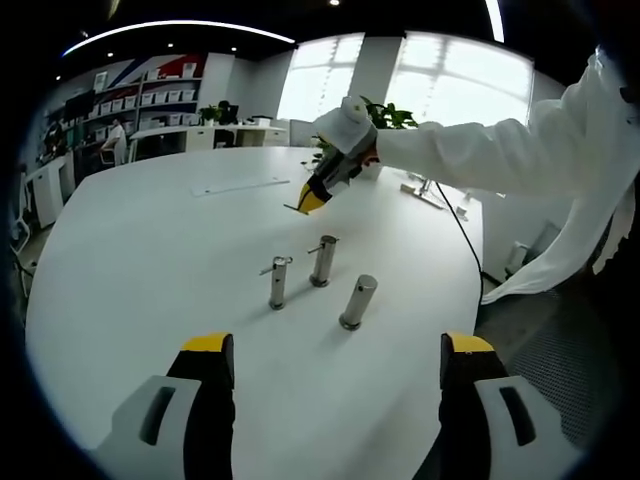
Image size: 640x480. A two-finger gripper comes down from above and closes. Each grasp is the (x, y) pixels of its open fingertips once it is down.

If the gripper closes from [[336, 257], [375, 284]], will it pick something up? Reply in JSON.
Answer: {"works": false, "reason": "finger_hits_object"}

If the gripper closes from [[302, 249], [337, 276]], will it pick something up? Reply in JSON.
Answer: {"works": true}

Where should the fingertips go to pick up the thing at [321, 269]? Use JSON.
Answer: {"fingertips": [[300, 250], [342, 275]]}

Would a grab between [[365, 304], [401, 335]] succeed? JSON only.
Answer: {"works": false, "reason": "finger_hits_object"}

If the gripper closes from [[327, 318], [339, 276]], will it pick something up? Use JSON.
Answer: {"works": false, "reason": "slips"}

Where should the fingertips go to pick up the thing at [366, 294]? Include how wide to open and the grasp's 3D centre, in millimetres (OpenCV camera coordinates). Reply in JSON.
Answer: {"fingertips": [[340, 294], [376, 311]], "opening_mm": 42, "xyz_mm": [26, 61, 210]}

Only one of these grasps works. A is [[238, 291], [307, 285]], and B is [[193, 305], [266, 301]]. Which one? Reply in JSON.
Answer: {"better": "A", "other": "slips"}

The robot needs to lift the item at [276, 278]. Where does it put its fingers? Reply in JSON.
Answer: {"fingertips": [[270, 274], [287, 292]]}

